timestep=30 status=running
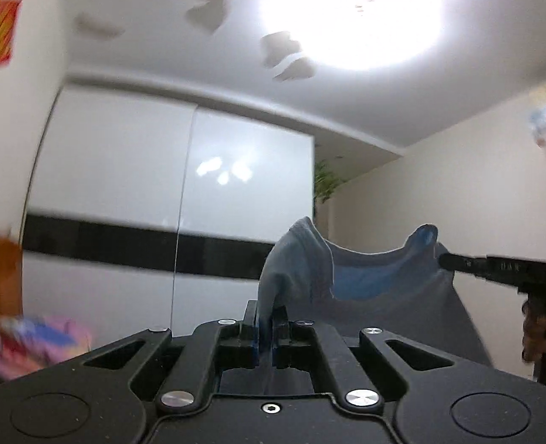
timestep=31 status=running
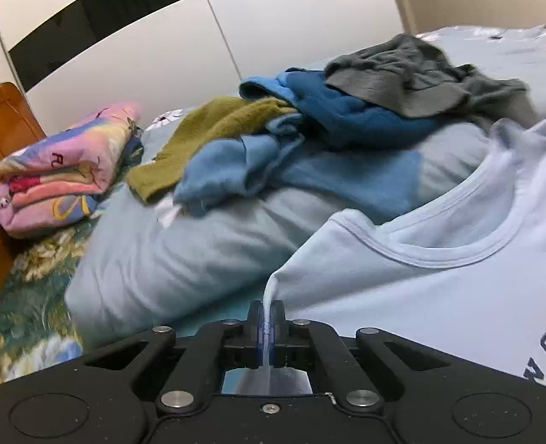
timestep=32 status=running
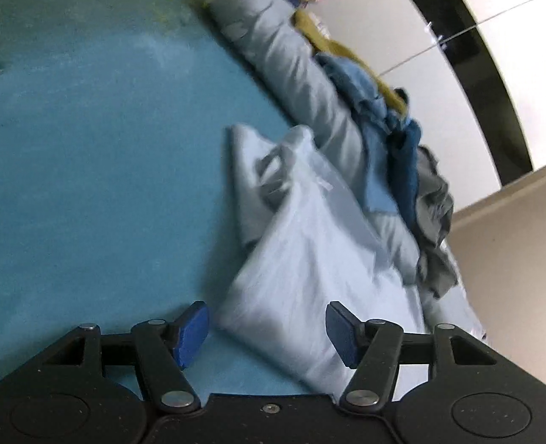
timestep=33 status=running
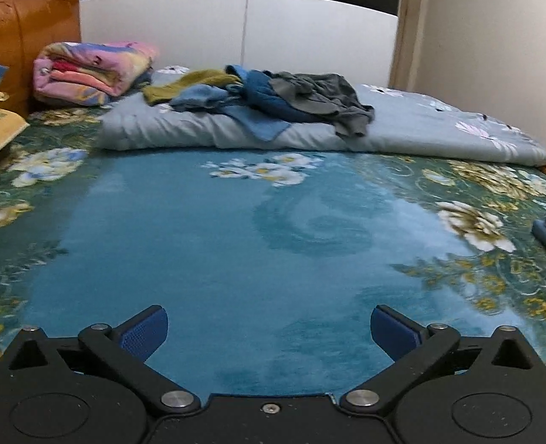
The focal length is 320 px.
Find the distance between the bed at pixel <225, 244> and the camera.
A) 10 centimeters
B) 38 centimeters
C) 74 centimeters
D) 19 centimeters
B
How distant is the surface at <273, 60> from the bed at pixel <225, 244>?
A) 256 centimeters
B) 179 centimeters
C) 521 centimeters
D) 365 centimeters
B
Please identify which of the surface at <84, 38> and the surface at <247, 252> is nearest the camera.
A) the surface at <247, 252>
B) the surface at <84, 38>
A
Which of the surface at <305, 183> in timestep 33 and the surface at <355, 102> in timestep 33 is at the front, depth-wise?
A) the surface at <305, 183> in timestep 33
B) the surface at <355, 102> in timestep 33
A
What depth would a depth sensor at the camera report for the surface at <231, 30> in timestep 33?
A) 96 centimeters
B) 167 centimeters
B
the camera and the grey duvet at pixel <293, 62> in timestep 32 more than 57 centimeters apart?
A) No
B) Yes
A
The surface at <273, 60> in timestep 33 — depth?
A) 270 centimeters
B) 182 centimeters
B
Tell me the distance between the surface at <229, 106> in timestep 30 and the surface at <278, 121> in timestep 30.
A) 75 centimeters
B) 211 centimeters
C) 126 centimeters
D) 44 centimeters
D
